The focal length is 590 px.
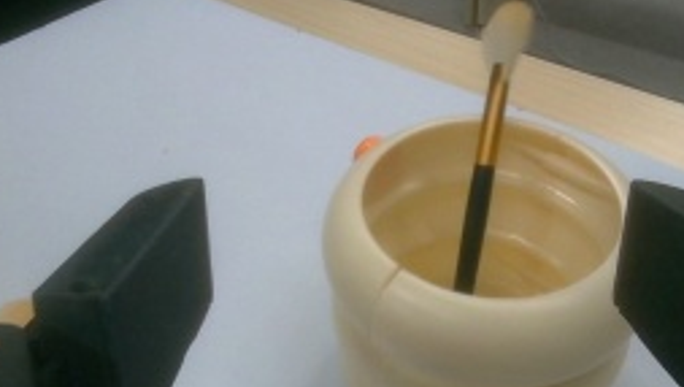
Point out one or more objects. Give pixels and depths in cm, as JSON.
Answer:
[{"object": "small brush", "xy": [487, 166], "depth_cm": 19.9}, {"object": "cream ringed holder", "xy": [477, 307], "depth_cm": 15.4}]

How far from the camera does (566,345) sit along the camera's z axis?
0.155 meters

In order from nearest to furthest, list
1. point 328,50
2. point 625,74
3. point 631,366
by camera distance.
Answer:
point 631,366 < point 328,50 < point 625,74

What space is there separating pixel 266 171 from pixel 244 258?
0.220ft

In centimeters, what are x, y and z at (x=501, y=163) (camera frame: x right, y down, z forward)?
(6.1, -1.1, 22.3)

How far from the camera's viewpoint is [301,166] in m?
0.354

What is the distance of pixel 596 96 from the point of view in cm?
42.0

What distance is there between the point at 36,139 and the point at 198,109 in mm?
107

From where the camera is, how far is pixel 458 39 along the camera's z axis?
0.493 m

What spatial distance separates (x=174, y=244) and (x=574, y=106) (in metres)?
0.385

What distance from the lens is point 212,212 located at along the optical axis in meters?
0.330

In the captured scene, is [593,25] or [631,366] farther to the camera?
[593,25]

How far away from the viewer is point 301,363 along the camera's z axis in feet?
0.846

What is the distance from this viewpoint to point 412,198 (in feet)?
0.745

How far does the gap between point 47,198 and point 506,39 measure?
281 millimetres

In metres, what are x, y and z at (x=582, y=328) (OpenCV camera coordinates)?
(0.064, 0.036, 0.155)

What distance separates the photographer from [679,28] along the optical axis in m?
1.774

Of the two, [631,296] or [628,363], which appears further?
[628,363]
